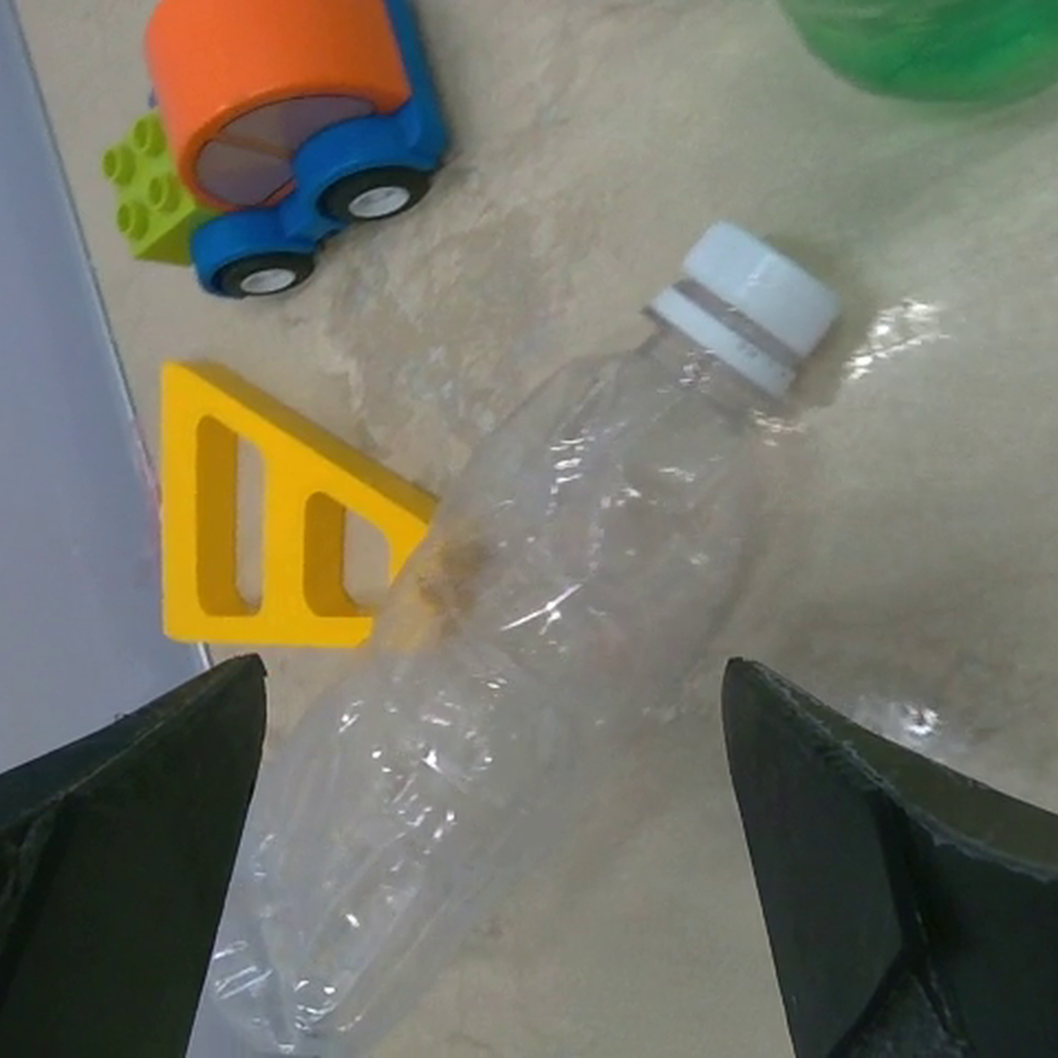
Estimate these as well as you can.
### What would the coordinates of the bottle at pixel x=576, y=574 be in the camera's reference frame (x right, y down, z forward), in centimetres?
0.8, 0.8, 18.0

